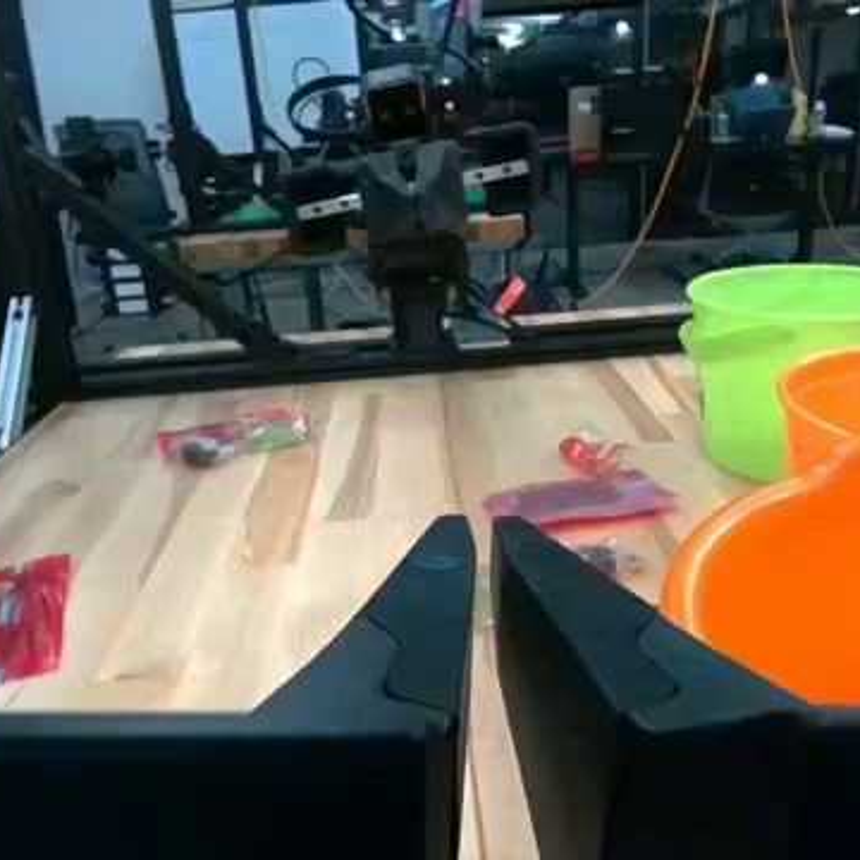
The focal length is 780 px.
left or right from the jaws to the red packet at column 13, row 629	Left
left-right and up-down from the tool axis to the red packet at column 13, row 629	8.9 in left, 7.4 in down
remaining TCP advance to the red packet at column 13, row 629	9.8 in
